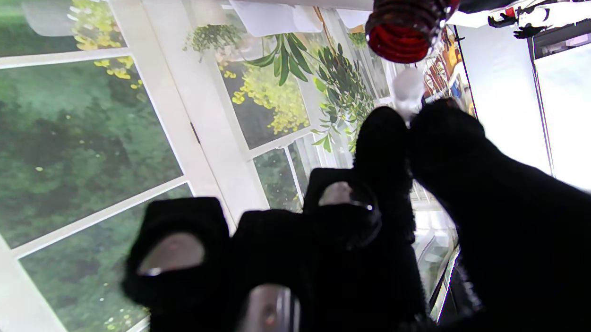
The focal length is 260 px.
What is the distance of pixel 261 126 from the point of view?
0.534m

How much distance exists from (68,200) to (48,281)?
3.81 inches

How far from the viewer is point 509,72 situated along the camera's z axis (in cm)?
277.2

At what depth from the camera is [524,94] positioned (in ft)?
9.033

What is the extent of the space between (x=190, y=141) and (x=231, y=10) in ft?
0.886

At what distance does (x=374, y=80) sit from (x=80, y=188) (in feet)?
2.950

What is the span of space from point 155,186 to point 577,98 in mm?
3885

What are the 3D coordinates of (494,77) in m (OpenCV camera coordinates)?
(2.278, -1.011, 2.851)

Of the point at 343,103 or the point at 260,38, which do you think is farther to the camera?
the point at 343,103

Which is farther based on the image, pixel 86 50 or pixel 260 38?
pixel 260 38

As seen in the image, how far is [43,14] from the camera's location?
323 millimetres

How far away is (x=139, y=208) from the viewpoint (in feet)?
1.268

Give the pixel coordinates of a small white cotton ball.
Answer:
[406, 92]

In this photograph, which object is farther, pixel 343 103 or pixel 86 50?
pixel 343 103

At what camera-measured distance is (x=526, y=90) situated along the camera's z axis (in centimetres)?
273.6

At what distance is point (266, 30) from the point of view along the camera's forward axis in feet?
1.799

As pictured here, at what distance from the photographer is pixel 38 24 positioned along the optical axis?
1.049ft

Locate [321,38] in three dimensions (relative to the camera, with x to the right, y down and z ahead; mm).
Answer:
(70, -348, 695)
